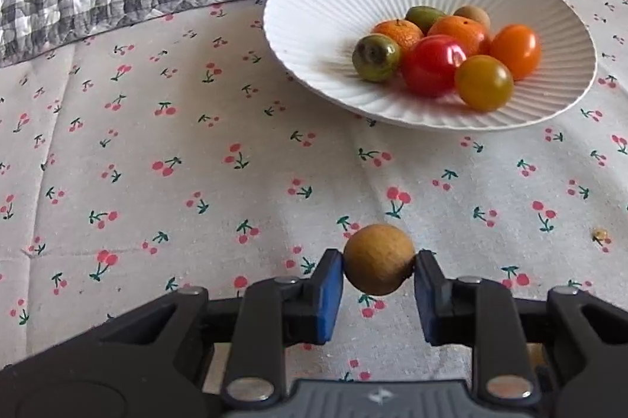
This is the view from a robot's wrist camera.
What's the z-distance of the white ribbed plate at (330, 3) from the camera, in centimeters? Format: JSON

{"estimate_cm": 29.5}

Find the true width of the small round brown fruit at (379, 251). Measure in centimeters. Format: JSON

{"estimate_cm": 2.5}

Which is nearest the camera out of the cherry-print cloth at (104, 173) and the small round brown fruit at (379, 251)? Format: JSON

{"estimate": "small round brown fruit"}

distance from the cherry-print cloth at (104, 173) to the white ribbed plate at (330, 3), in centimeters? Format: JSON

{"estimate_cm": 18.7}

